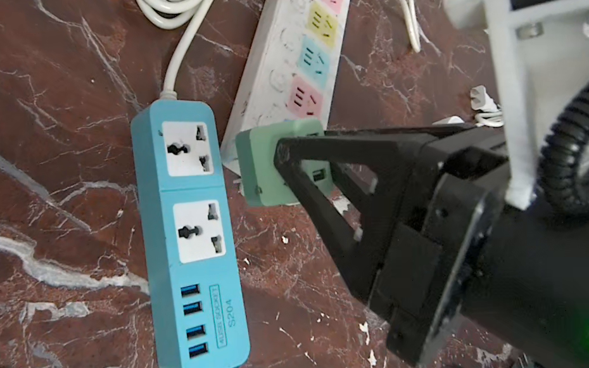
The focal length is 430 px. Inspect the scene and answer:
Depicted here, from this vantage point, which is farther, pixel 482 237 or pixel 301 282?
pixel 301 282

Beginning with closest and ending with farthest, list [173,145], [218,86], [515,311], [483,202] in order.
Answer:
1. [483,202]
2. [515,311]
3. [173,145]
4. [218,86]

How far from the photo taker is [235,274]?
276mm

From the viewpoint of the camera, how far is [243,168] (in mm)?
246

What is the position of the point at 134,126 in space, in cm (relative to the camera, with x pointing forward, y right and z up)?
(26.8, -10.6, 3.5)

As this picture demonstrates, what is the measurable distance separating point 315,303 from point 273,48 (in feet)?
0.645

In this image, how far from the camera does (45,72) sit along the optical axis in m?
0.243

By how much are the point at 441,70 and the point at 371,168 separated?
473mm

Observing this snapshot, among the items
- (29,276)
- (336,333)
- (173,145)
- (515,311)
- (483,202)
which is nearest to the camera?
(483,202)

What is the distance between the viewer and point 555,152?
0.138 metres

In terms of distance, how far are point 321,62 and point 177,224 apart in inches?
7.90

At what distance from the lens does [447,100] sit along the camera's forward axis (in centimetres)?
59.2

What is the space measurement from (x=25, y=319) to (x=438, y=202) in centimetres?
21.1

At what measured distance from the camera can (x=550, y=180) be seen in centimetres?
14.1

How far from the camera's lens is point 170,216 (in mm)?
251

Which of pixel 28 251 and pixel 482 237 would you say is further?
pixel 28 251

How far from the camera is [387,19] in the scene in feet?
1.759

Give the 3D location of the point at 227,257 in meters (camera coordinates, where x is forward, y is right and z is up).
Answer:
(0.275, -0.045, -0.044)

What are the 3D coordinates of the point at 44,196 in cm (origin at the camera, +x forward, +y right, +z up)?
(23.1, -14.6, -0.7)

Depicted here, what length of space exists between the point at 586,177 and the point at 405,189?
0.054 m

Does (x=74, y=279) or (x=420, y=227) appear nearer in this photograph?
(x=420, y=227)

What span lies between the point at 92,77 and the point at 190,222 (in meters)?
0.112

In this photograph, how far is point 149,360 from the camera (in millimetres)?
258
